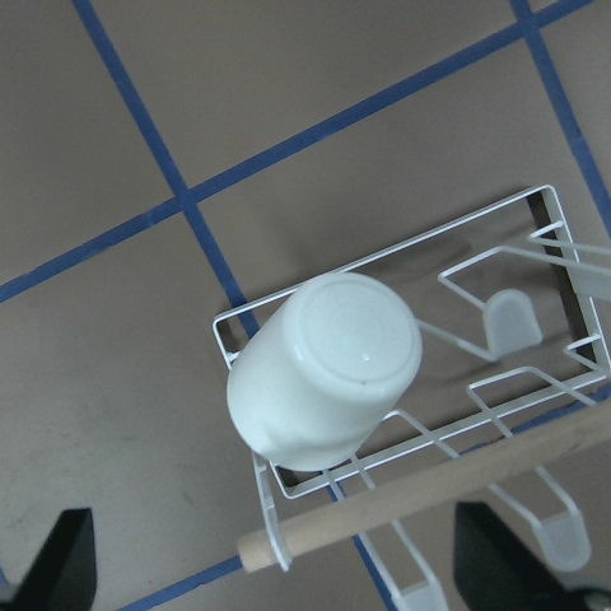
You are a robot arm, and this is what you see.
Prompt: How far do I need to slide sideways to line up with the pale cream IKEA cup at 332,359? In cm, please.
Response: right by 2.8

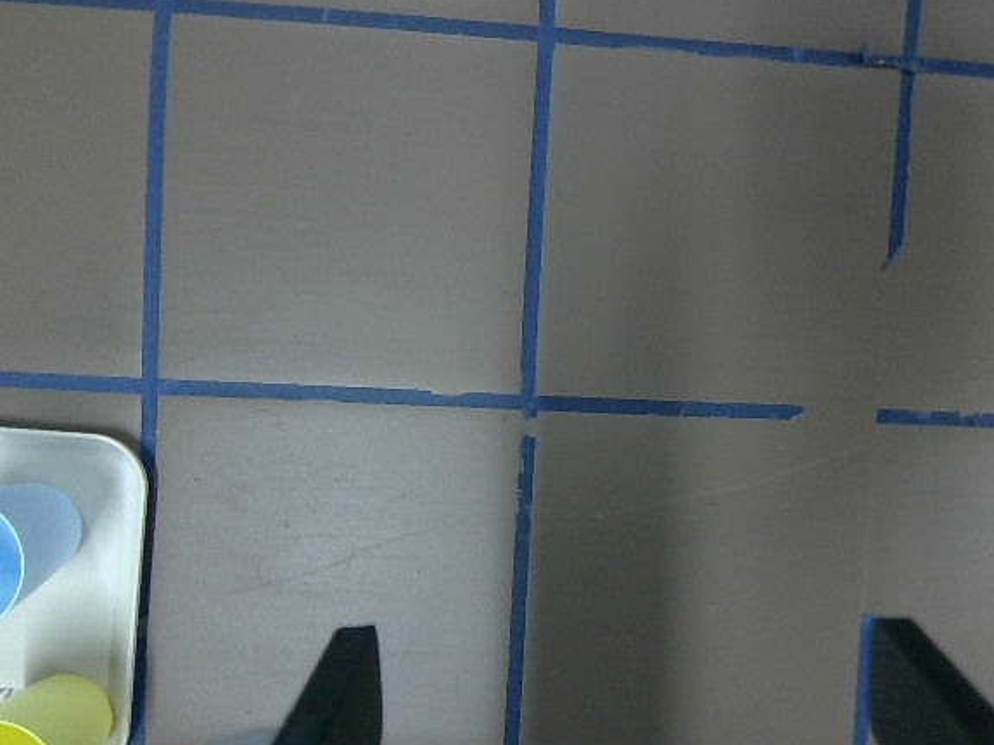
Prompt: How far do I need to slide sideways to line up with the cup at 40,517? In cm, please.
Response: left by 31.1

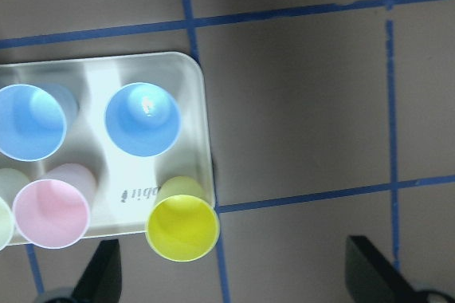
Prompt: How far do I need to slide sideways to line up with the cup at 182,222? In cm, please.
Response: left by 3.7

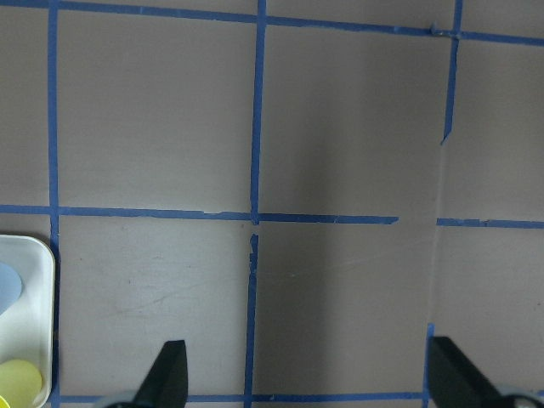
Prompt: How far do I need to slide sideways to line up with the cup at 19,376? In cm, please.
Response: left by 30.8

